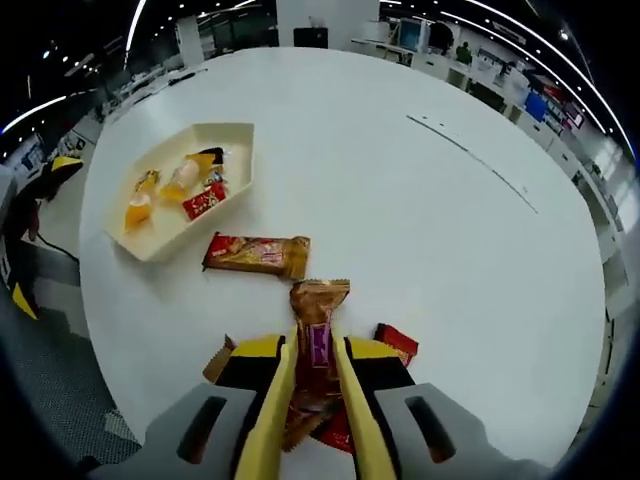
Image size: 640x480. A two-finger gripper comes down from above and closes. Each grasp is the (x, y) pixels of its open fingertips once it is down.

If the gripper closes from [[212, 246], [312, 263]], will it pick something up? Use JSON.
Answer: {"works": false, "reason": "blocked"}

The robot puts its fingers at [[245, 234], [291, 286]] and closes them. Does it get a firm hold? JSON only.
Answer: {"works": false, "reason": "slips"}

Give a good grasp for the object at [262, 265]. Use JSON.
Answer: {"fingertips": [[247, 286], [258, 232]]}

